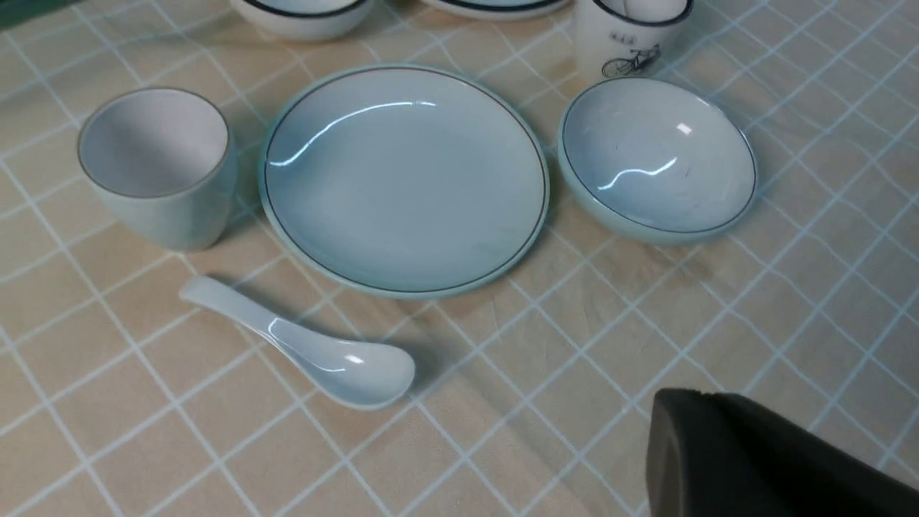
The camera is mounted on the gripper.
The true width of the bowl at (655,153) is 14.4 centimeters.
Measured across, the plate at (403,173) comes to 17.8 centimeters.
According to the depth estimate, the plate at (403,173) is 42.1 centimeters from the camera.
